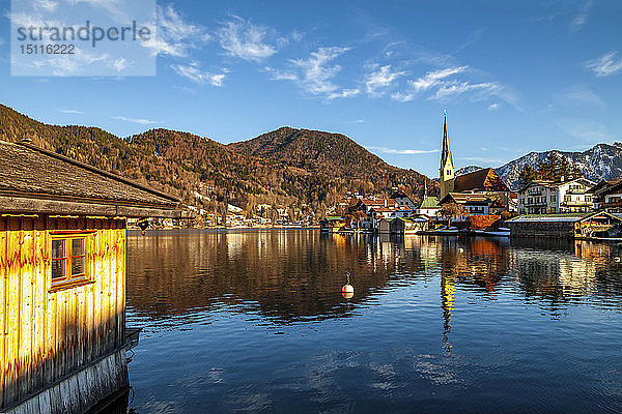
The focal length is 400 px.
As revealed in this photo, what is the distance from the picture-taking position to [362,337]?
2312cm

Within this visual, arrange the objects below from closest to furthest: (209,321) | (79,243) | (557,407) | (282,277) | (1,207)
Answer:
1. (1,207)
2. (557,407)
3. (209,321)
4. (282,277)
5. (79,243)

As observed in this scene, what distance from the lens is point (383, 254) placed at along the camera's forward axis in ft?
255

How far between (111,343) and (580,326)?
25999mm

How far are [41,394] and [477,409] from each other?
13.8 m

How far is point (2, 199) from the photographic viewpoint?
880 cm

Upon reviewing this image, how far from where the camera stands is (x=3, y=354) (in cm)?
969

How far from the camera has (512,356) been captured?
65.2 ft

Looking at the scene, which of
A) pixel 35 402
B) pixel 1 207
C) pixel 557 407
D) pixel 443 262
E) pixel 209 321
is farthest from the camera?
pixel 443 262

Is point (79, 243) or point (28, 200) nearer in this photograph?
point (28, 200)

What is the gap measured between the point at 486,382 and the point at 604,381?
4.78 m

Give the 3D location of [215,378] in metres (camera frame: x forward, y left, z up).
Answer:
(17.52, 4.18, -7.48)

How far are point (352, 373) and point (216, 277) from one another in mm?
32219

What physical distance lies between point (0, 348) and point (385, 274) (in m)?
43.6

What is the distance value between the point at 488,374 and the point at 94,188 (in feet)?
56.5

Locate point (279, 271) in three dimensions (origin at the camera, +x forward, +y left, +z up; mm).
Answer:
(52750, 4151, -8506)

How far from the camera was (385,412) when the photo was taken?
46.9 ft

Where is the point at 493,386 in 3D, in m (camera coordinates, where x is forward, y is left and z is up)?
(16.27, -7.41, -7.28)

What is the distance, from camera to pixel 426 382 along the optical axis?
16.8 meters

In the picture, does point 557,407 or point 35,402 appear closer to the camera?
point 35,402

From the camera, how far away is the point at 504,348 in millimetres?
21156

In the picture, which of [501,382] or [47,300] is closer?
[47,300]

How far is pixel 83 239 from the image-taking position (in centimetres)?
1270
